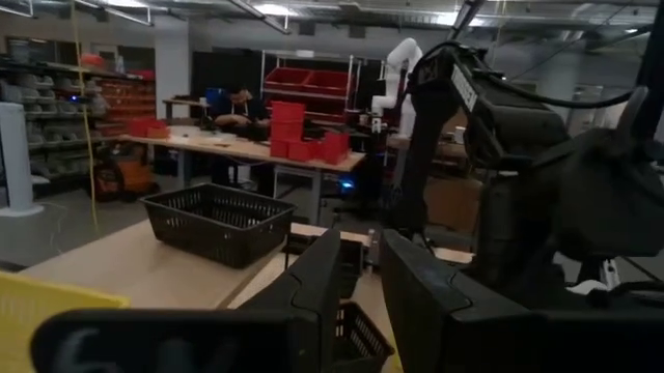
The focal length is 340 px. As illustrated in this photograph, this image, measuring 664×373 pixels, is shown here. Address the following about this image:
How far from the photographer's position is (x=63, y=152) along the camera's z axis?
11.112 feet

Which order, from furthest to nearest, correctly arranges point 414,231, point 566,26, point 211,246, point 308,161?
point 566,26
point 308,161
point 414,231
point 211,246

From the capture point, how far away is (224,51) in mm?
4911

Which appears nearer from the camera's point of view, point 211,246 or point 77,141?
point 211,246

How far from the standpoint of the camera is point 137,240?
39.8 cm

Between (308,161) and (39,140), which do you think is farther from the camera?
(39,140)

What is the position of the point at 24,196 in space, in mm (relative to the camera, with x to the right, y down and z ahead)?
(-2683, 63, 2876)

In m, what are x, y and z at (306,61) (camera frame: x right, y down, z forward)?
(-0.400, -1.846, 4.846)

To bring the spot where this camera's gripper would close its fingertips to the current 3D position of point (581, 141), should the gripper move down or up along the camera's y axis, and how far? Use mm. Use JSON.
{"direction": "up", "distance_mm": 51}

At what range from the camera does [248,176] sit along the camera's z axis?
3.286 m

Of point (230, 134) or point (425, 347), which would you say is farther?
point (230, 134)

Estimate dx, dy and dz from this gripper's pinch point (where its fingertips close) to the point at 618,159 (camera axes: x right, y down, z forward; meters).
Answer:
(0.170, -0.038, 0.100)

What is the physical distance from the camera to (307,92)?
4.607 metres

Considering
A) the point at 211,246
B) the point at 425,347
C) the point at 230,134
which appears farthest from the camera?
the point at 230,134

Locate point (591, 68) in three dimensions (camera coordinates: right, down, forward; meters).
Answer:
(3.631, -1.696, 4.677)

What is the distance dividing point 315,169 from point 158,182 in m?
2.055

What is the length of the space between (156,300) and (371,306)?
15.12 inches

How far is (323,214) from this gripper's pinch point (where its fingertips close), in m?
3.358

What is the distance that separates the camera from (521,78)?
4.841 m

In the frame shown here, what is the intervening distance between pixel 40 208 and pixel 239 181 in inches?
67.53

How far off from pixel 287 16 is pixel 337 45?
2.772ft

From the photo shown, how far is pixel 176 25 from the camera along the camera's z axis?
4910 mm

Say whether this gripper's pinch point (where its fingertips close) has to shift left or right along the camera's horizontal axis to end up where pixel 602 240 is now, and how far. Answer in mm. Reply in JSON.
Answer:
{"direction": "right", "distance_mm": 149}

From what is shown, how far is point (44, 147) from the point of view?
3235 mm

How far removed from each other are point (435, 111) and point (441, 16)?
5013 mm

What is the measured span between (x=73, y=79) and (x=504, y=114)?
433.9 cm

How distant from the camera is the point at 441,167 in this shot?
2720 mm
